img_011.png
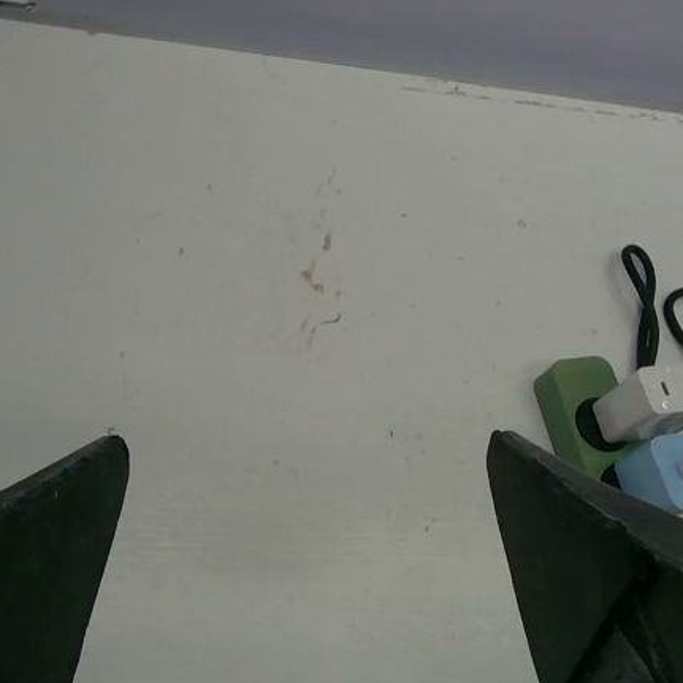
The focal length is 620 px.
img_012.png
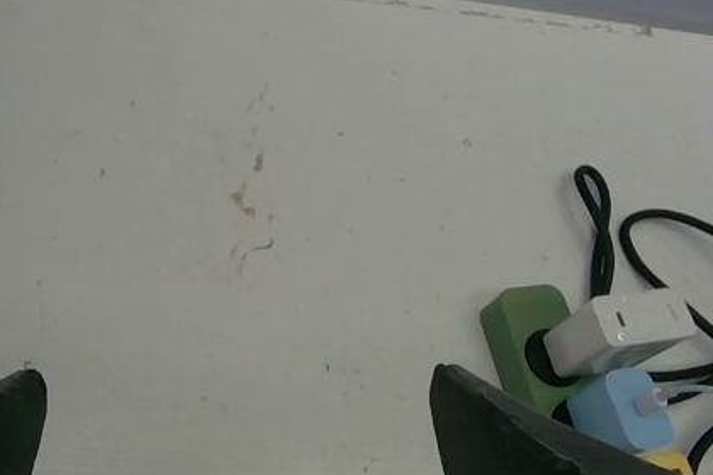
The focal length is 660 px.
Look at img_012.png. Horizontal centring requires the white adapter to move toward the left.
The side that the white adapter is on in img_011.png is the right.
